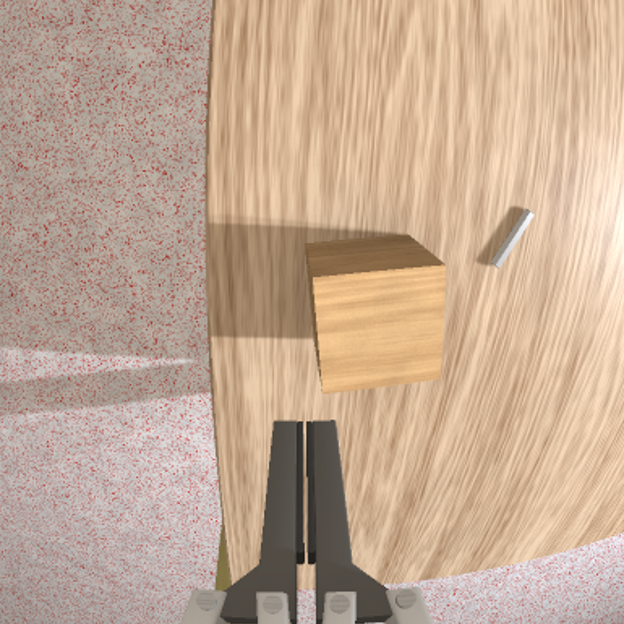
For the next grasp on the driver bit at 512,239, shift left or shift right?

Right

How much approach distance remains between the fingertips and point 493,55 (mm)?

Approx. 140mm

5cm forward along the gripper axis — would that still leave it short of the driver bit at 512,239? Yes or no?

Yes

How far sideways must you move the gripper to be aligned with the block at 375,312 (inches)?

Right by 1.1in

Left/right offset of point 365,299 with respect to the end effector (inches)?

Right by 0.9in

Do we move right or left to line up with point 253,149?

Left

